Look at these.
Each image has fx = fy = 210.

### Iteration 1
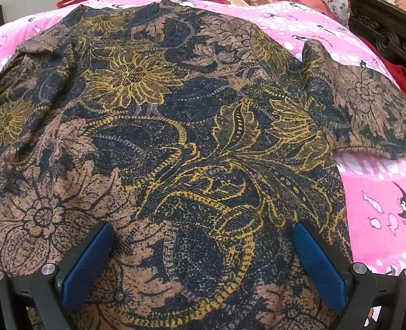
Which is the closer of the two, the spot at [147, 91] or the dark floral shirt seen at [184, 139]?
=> the dark floral shirt seen at [184, 139]

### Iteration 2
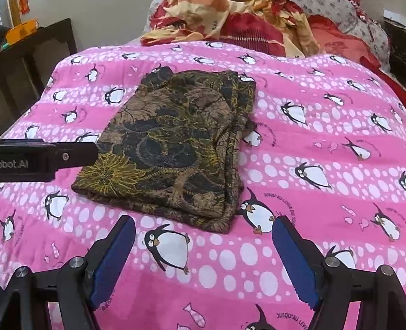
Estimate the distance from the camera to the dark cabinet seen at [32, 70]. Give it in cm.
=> 128.0 centimeters
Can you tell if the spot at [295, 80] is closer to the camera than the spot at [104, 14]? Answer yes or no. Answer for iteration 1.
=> yes
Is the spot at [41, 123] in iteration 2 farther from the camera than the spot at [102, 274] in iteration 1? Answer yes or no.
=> yes
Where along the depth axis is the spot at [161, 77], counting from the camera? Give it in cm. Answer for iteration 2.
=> 39.6 centimeters
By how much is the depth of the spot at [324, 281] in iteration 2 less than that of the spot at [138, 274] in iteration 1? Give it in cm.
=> 2.6 centimeters
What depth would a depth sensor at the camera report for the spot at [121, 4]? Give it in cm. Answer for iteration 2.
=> 113.6 centimeters
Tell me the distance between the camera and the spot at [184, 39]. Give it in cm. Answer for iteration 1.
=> 20.5 centimeters
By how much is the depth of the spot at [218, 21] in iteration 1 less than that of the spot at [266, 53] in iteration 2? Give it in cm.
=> 50.4 centimeters
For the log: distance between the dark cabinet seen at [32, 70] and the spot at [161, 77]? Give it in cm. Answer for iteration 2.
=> 182.0 centimeters
